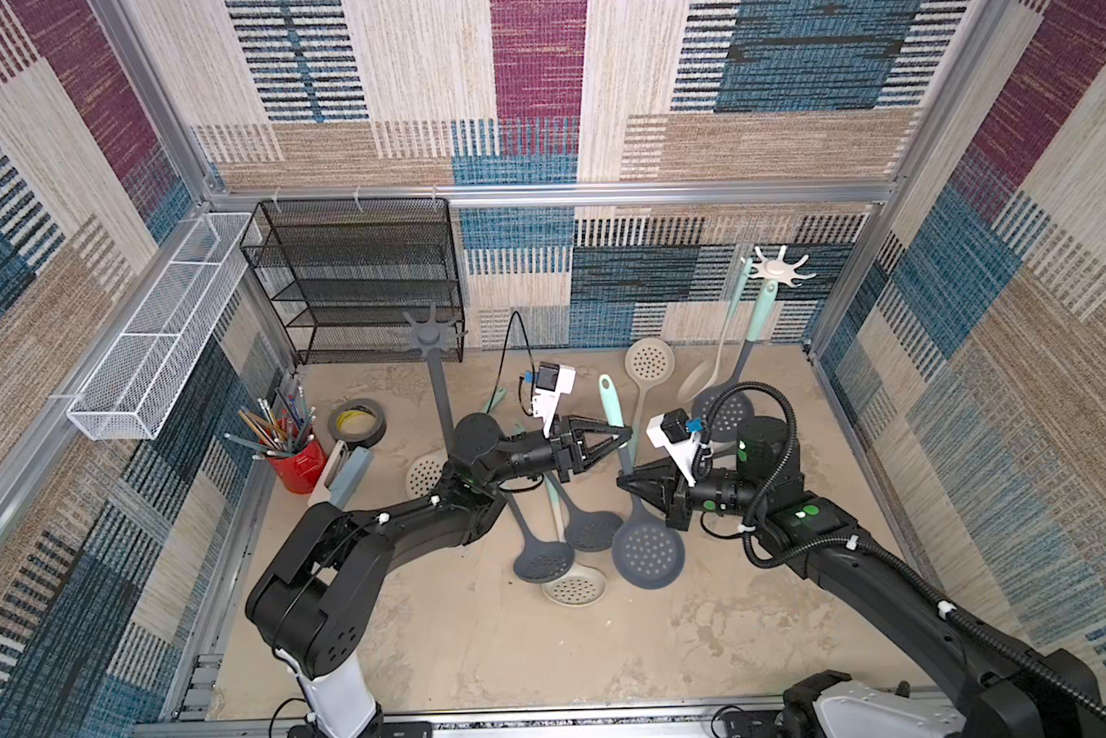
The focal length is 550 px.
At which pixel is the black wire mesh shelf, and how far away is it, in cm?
(347, 278), 110.2 cm
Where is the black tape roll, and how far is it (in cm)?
(380, 418), 108.8 cm
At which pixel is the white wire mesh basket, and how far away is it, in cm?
(132, 388), 72.0 cm
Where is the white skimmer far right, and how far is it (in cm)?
(649, 361), 117.5 cm
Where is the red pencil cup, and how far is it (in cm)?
(297, 460), 93.2 cm
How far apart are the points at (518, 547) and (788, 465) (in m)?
0.482
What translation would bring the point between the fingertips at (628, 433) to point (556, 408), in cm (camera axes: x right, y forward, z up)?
-9.5, -1.5, 3.2
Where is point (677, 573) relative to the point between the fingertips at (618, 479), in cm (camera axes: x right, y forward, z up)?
8.4, 1.3, -13.3
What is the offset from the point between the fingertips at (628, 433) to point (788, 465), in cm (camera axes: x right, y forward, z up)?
15.8, -11.3, -3.0
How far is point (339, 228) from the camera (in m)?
1.025
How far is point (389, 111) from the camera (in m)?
0.851
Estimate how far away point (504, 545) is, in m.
0.941
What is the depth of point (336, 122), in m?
0.863
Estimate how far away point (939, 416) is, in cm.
89.5
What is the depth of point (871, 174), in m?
0.952
